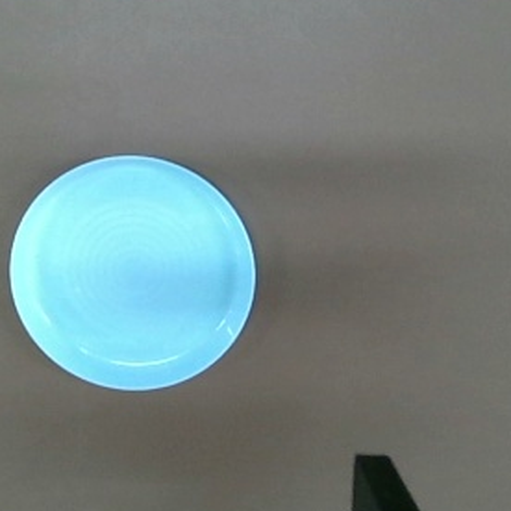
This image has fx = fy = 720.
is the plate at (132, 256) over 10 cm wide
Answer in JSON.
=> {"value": true}
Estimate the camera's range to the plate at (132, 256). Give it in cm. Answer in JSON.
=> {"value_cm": 55.0}
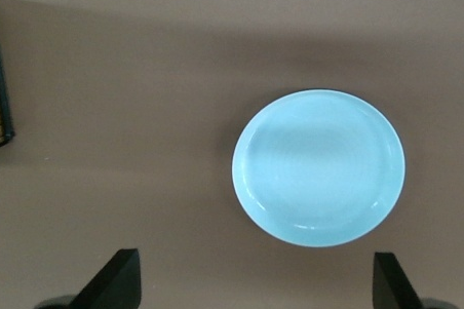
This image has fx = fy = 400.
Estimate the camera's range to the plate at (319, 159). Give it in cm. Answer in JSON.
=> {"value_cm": 43.8}
